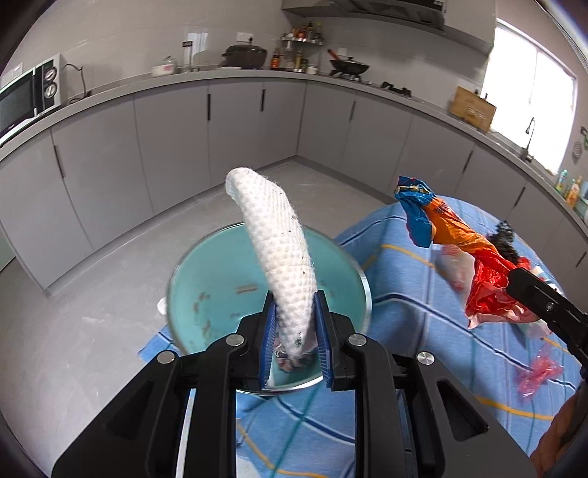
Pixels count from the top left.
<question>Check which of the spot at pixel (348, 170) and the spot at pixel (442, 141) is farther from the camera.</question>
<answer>the spot at pixel (348, 170)</answer>
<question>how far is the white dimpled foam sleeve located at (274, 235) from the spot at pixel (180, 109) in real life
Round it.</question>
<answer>109 cm</answer>
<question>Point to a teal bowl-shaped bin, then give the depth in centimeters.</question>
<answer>(210, 279), 30 cm</answer>
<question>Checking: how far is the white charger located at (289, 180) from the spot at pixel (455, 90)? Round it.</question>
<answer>This image doesn't seem to have a white charger in it.</answer>
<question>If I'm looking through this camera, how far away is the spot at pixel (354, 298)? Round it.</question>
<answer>26 cm</answer>
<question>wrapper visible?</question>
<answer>yes</answer>
